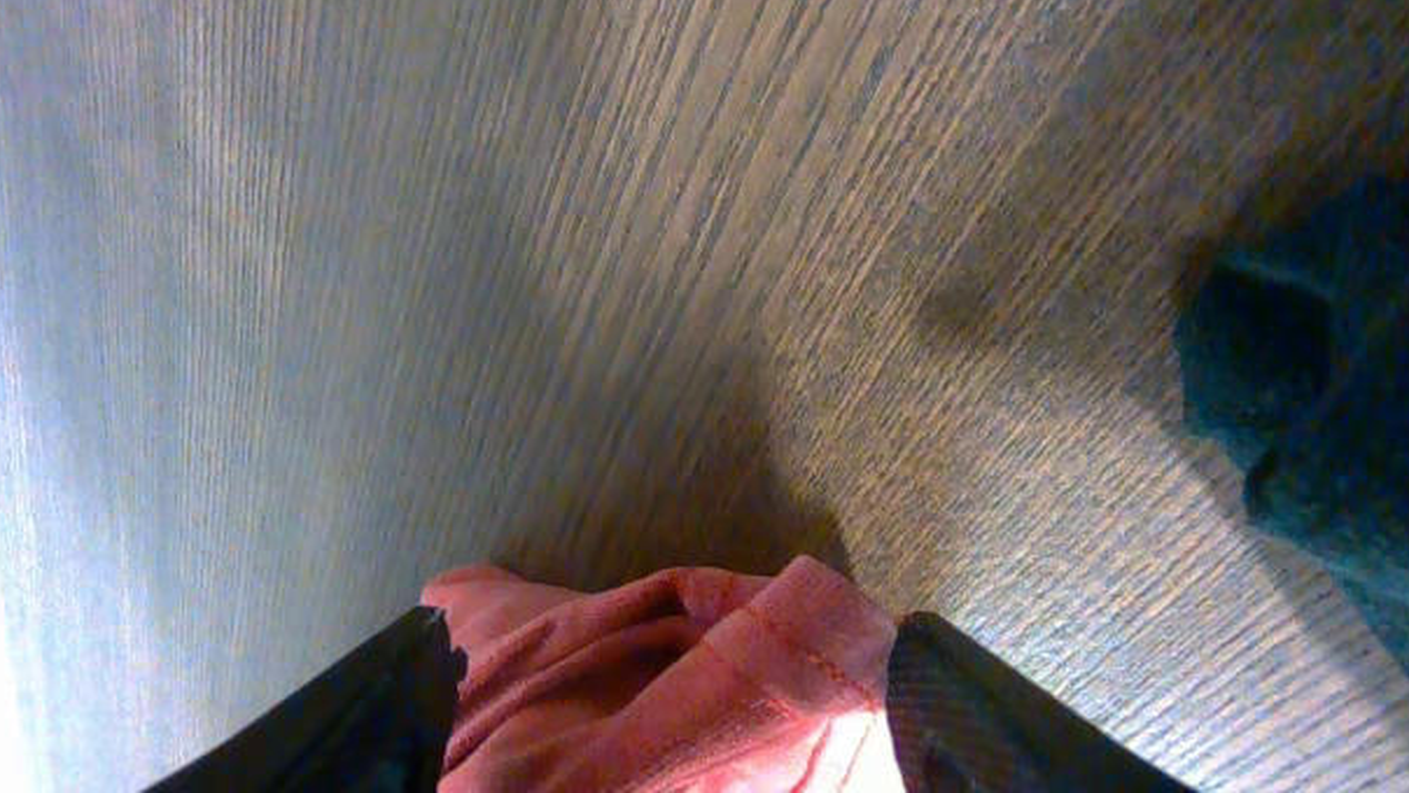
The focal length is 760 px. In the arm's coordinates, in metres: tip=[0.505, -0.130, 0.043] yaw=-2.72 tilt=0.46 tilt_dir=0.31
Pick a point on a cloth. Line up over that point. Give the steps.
Cloth: at (689, 679)
Spot straight below the gripper: (685, 625)
Offset right in the picture ≈ 0.004 m
Offset up in the picture ≈ -0.004 m
Picture right, in the arm's axes = (cos(yaw), sin(yaw)) = (cos(-2.72), sin(-2.72)) = (-0.912, -0.409)
Picture up, in the arm's axes = (-sin(yaw), cos(yaw)) = (0.409, -0.912)
Move = offset right × picture right + offset up × picture up = 0.004 × (-0.912, -0.409) + (-0.004) × (0.409, -0.912) = (-0.005, 0.002) m
Target = tip + move = (0.505, -0.130) + (-0.005, 0.002) = (0.500, -0.128) m
Distance to move = √((-0.005)² + 0.002²) = 0.005 m
Lined up before the move (within 0.02 m)? 0.005 < 0.02, so yes
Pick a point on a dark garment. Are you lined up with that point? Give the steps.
Dark garment: at (1300, 323)
Spot straight below the gripper: (685, 625)
Offset right in the picture ≈ 0.061 m
Offset up in the picture ≈ 0.042 m
Picture right, in the arm's axes = (cos(yaw), sin(yaw)) = (cos(-2.72), sin(-2.72)) = (-0.912, -0.409)
Picture up, in the arm's axes = (-sin(yaw), cos(yaw)) = (0.409, -0.912)
Move = offset right × picture right + offset up × picture up = 0.061 × (-0.912, -0.409) + 0.042 × (0.409, -0.912) = (-0.038, -0.063) m
Target = tip + move = (0.505, -0.130) + (-0.038, -0.063) = (0.467, -0.193) m
Distance to move = √((-0.038)² + (-0.063)²) = 0.074 m
Lined up (within 0.02 m)? 0.074 ≥ 0.02, so no
